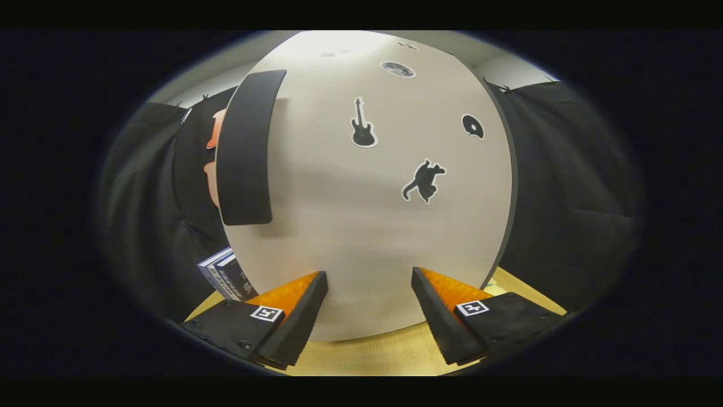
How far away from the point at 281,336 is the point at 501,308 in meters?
0.11

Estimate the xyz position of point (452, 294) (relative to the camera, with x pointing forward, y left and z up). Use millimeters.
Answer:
(99, -56, -62)

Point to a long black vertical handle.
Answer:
[247,148]

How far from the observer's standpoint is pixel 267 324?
6.1 centimetres

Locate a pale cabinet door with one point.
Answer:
(362, 226)

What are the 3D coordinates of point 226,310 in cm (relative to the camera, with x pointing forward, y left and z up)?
(6.2, 7.3, -6.0)

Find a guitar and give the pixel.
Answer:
(363,137)

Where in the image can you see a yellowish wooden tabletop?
(373,356)

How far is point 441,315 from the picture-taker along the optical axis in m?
0.08

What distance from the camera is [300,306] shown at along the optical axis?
0.09m

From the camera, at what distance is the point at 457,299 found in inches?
3.60

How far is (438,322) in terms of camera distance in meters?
0.08

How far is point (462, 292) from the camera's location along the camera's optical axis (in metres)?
0.10

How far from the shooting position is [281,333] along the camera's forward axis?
6.0 cm

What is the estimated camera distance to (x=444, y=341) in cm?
6.3

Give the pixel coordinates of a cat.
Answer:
[423, 181]
